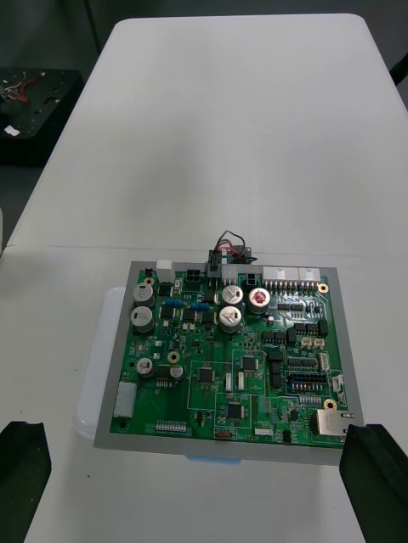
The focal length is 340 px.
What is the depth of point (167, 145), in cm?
65.3
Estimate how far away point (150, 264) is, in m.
0.314
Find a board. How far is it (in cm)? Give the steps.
Location: (263, 379)
Endpoints: (124, 351), (340, 363)
Size in pixels = √((340 - 124)² + (363 - 351)²) = 216 px
Actual size ≈ 17.0 cm
Distance from the camera = focal length × actual size / size in pixels = 340 × 17.0 / 216 = 26.8 cm
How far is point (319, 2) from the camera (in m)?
2.930
